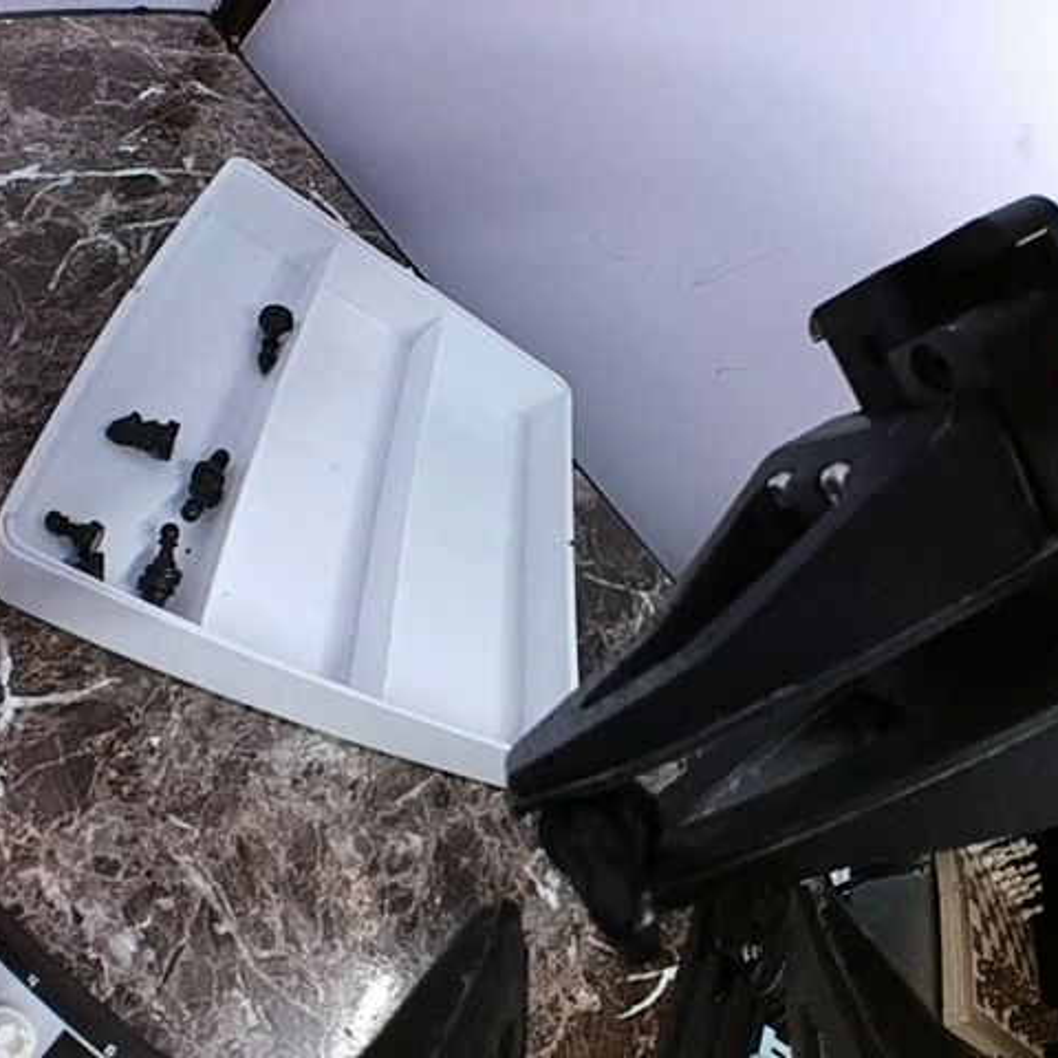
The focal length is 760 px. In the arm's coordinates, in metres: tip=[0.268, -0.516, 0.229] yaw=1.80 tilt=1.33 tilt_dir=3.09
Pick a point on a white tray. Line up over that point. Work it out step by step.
White tray: at (378, 594)
Spot straight below the gripper: (187, 991)
Error right in the image ≈ 0.029 m
Error up in the image ≈ 0.188 m
Image right, in the arm's axes = (cos(yaw), sin(yaw)) = (cos(1.80), sin(1.80)) = (-0.227, 0.974)
Image up, in the arm's axes = (-sin(yaw), cos(yaw)) = (-0.974, -0.227)
Move = error right × image right + error up × image up = 0.029 × (-0.227, 0.974) + 0.188 × (-0.974, -0.227) = (-0.190, -0.014) m
Target = tip + move = (0.268, -0.516) + (-0.190, -0.014) = (0.078, -0.530) m
Length of the move = √((-0.190)² + (-0.014)²) = 0.191 m
Lined up to begin with (within 0.02 m)? 0.191 ≥ 0.02, so no
